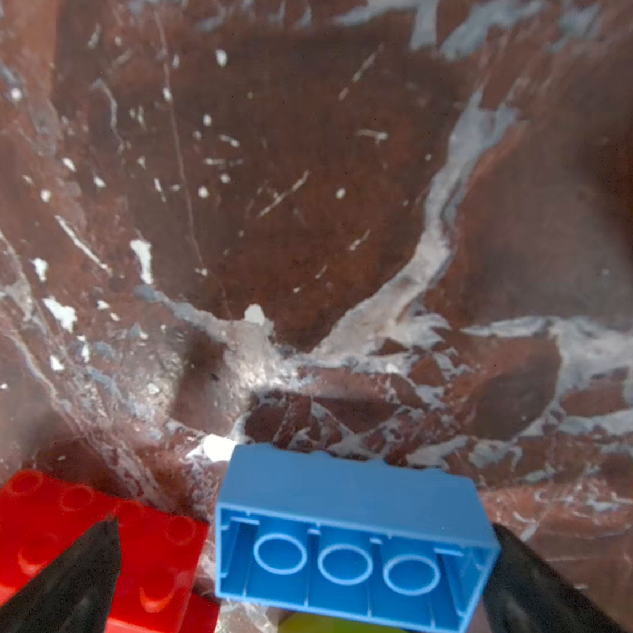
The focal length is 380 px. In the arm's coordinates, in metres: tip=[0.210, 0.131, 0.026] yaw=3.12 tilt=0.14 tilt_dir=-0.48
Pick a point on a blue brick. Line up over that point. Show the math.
Blue brick: at (352, 545)
Where the gripper would land: (288, 541)
Error right in the picture ~ 0.015 m
Error up in the picture ~ 0.005 m
Picture right, in the arm's axes = (cos(yaw), sin(yaw)) = (cos(3.12), sin(3.12)) = (-1.000, 0.022)
Picture up, in the arm's axes = (-sin(yaw), cos(yaw)) = (-0.022, -1.000)
Move = error right * picture right + error up * picture up = 0.015 * (-1.000, 0.022) + 0.005 * (-0.022, -1.000) = (-0.015, -0.005) m
New position = tip + move = (0.210, 0.131) + (-0.015, -0.005) = (0.195, 0.126) m
Distance to move = sqrt((-0.015)**2 + (-0.005)**2) = 0.016 m
Lined up to begin with (within 0.02 m)? 0.016 < 0.02, so yes
